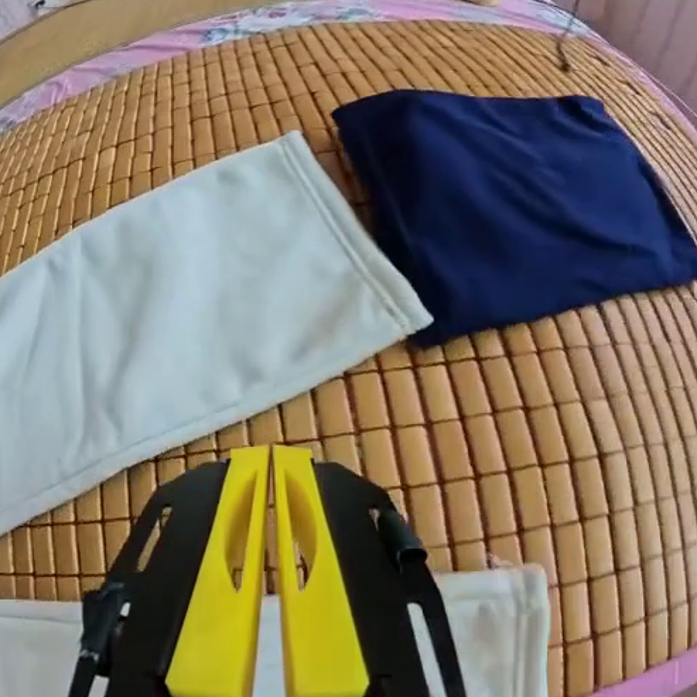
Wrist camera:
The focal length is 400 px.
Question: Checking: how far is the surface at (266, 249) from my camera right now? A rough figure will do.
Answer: 0.29 m

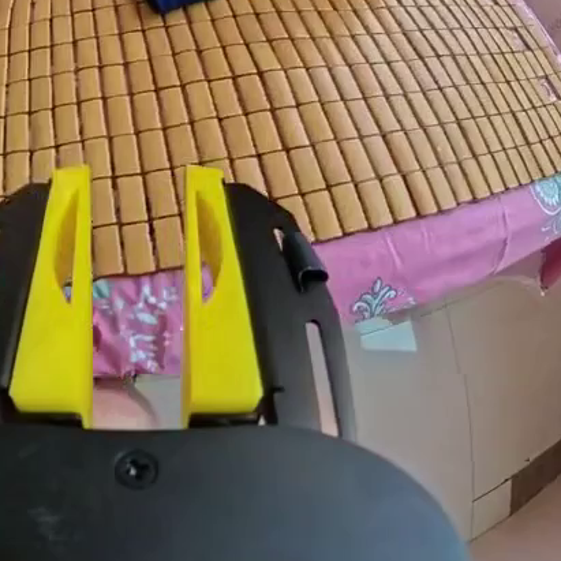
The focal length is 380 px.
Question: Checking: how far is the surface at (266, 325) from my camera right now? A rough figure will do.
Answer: 0.08 m

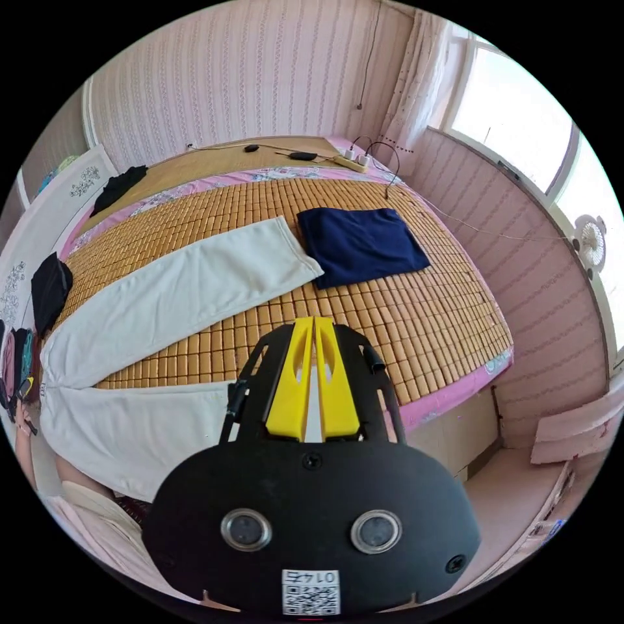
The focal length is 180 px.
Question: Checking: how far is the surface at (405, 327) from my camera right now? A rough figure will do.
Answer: 0.33 m

